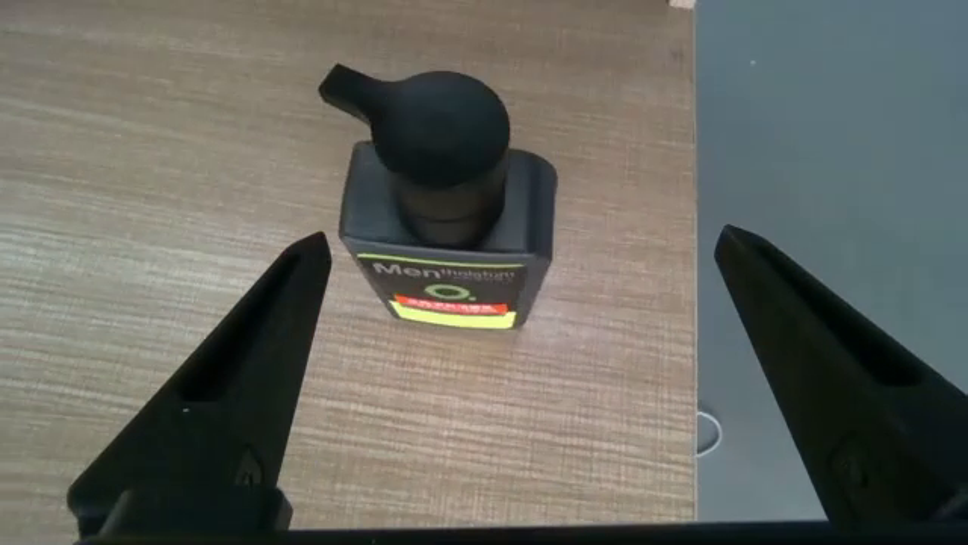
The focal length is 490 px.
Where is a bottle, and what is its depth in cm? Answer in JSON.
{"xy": [448, 196], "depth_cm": 11.6}
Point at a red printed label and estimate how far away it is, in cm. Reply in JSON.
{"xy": [475, 309], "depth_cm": 19.9}
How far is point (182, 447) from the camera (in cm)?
6.8
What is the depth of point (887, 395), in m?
0.071
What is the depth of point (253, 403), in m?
0.080
